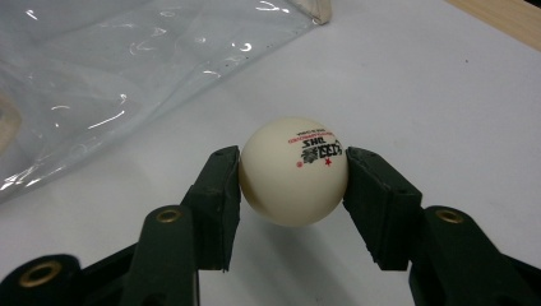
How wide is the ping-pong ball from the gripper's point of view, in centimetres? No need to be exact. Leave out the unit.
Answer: 3
